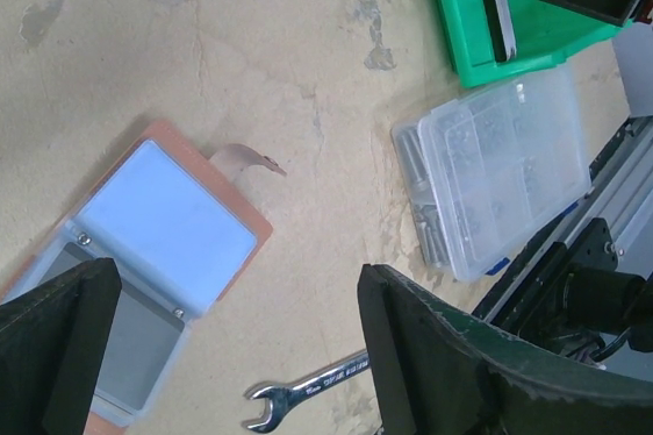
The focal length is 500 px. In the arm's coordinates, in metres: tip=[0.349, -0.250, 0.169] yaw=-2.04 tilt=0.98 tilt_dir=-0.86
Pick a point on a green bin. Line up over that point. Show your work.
Green bin: pixel (558, 31)
Going straight down, the gripper lands at: (115, 240)
Offset right in the image ≈ 0.347 m
Offset up in the image ≈ 0.166 m
Image right, in the arm's axes = (cos(yaw), sin(yaw)) = (cos(-2.04), sin(-2.04)) = (-0.452, -0.892)
Image up, in the arm's axes = (-sin(yaw), cos(yaw)) = (0.892, -0.452)
Move = offset right · image right + offset up · image up = 0.347 · (-0.452, -0.892) + 0.166 · (0.892, -0.452) = (-0.009, -0.385) m
Target = tip + move = (0.349, -0.250) + (-0.009, -0.385) = (0.340, -0.635) m
Length of the move = √((-0.009)² + (-0.385)²) = 0.385 m
Lined up before moving (within 0.02 m)? 0.385 ≥ 0.02, so no
